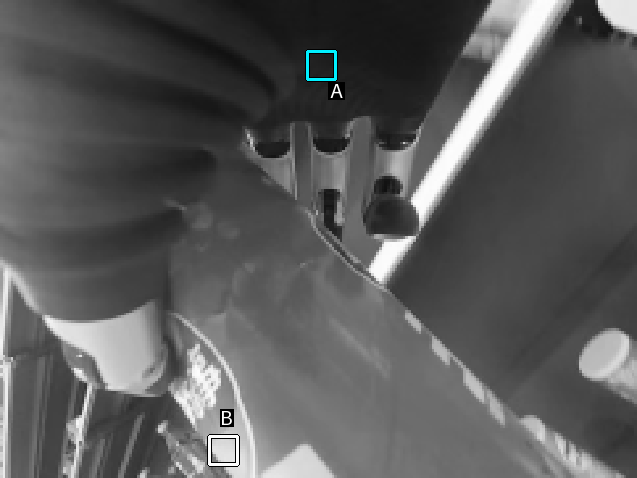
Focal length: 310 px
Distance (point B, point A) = 95 mm
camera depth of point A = 63 mm
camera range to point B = 84 mm
